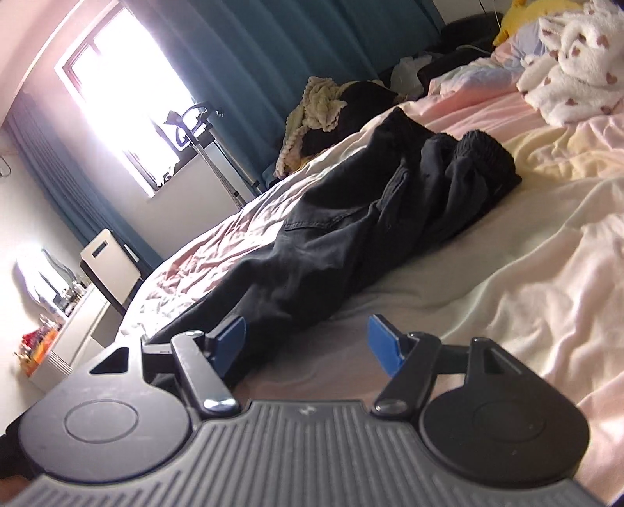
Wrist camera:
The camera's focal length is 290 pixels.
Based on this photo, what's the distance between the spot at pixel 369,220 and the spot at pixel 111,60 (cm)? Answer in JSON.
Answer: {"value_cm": 222.4}
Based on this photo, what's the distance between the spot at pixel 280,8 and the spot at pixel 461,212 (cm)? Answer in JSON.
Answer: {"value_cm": 172.7}
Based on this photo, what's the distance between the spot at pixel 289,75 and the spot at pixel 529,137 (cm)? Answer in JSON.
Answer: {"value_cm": 153.3}
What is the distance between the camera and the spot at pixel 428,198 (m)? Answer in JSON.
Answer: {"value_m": 0.279}
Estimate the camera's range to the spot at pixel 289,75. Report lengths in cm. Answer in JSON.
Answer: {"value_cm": 148.6}
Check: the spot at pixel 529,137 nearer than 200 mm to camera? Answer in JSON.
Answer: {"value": false}
